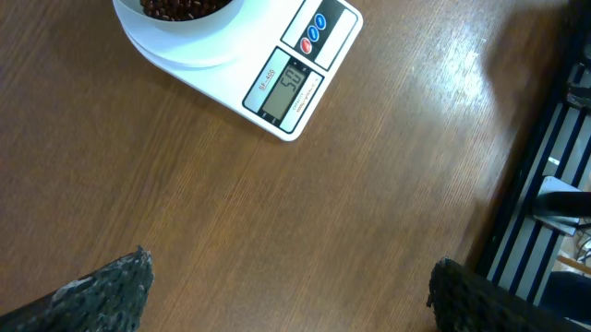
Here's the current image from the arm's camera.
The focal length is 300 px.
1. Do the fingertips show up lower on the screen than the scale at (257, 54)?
Yes.
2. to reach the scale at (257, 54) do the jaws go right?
No
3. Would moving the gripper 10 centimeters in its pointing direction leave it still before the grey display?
Yes
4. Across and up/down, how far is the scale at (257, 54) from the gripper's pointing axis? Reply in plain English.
You'd move 3.7 centimeters to the left and 4.3 centimeters up.
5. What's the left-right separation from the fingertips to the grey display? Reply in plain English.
About 0.5 centimeters to the left.
